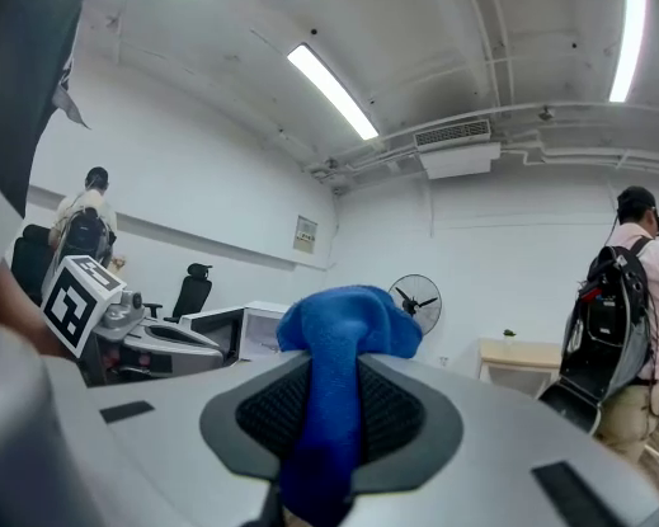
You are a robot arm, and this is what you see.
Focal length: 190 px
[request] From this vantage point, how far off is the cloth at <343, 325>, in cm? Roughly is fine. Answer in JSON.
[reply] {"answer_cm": 11}
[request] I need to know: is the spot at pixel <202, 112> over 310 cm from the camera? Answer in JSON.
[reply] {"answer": false}
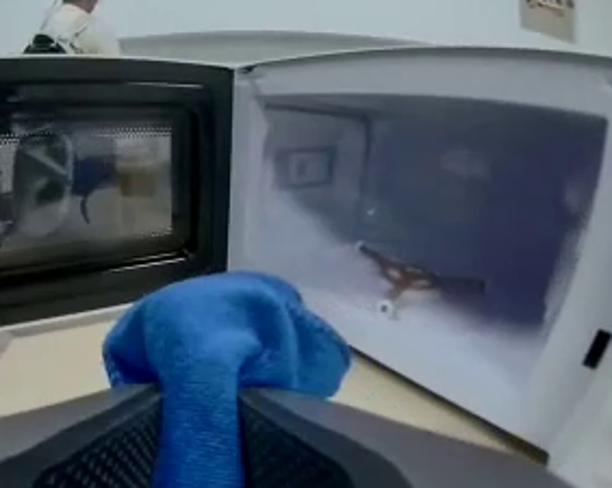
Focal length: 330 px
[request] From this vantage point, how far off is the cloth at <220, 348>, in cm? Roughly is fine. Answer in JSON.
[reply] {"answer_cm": 10}
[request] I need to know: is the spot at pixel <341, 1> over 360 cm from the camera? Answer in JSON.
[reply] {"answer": false}
